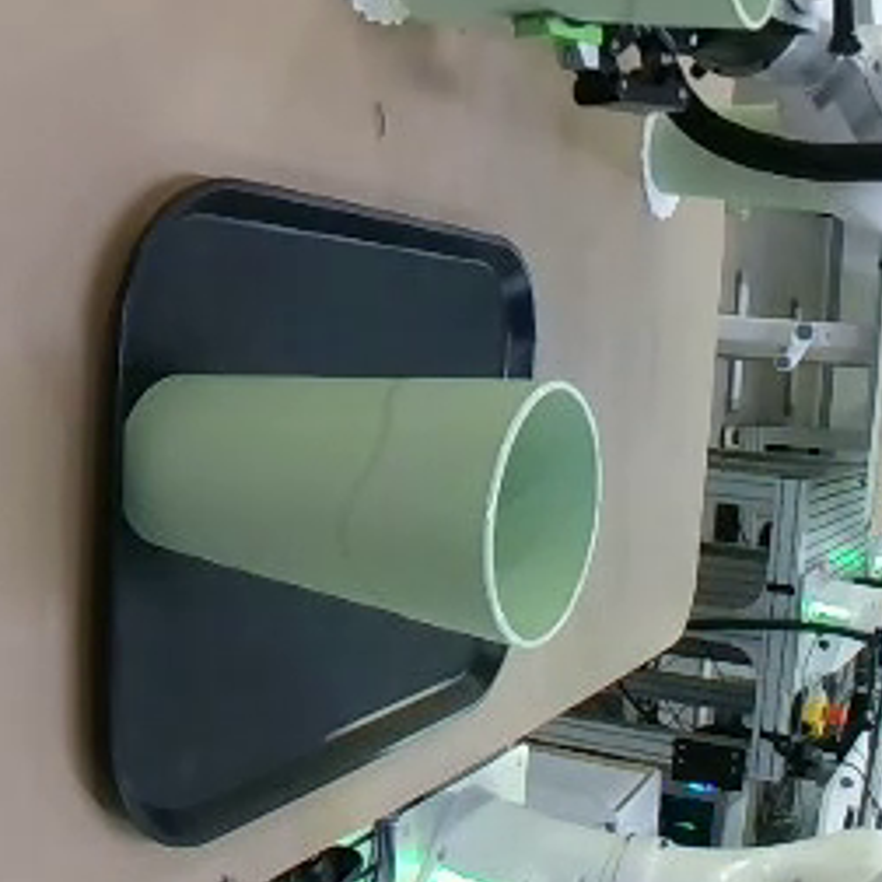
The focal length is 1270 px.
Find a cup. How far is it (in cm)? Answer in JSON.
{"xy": [421, 502], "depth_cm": 37.4}
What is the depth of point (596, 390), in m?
0.87
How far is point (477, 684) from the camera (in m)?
0.71
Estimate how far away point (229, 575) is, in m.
0.51
